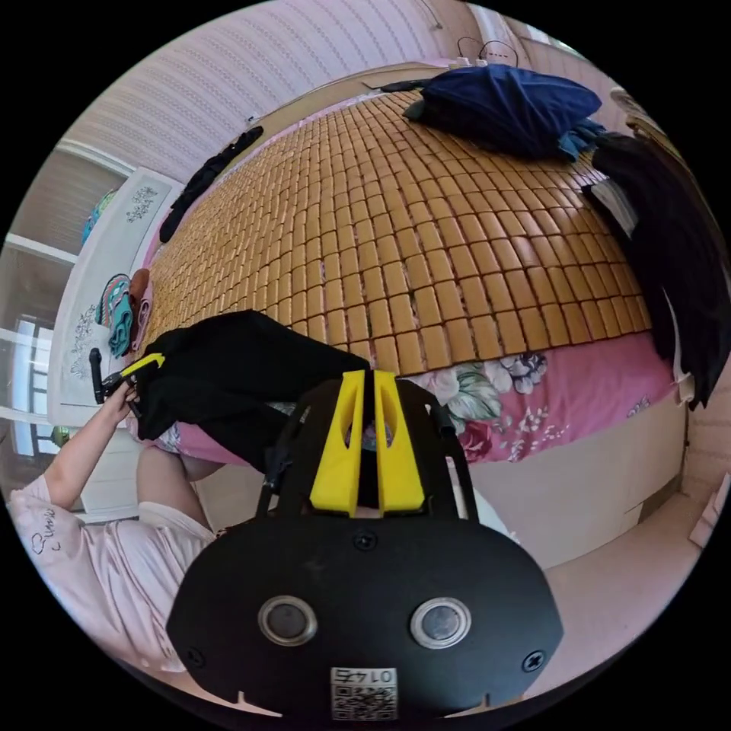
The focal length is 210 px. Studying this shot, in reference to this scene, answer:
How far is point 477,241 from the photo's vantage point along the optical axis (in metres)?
0.18

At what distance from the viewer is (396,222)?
0.21 meters

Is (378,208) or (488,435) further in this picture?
(378,208)

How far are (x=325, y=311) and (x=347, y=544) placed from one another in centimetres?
22.4

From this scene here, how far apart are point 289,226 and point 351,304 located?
0.651 ft

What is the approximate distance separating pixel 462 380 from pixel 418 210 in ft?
0.66

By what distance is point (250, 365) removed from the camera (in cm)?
25.7

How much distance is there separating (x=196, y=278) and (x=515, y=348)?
645 mm

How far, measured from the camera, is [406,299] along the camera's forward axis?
20.1 centimetres

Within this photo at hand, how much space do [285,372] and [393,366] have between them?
126 mm

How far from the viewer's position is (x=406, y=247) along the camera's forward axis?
20.6 cm

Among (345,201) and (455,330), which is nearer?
(455,330)

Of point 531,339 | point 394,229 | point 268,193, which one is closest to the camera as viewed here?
point 531,339

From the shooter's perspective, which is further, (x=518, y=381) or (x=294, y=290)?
(x=294, y=290)

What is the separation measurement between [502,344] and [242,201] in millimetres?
632

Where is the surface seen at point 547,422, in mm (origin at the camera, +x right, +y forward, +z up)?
(167, 150, -46)

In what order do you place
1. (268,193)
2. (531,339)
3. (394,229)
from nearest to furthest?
(531,339)
(394,229)
(268,193)

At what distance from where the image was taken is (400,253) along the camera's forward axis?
21.1 centimetres

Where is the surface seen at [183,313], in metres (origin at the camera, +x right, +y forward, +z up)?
(-0.440, 0.392, 0.143)

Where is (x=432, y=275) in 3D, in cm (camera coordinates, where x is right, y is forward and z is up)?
(6.7, 19.6, 9.8)

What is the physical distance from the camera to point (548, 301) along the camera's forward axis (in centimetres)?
15.0

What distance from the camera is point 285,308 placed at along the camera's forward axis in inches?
10.07

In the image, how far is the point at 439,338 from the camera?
18.7cm
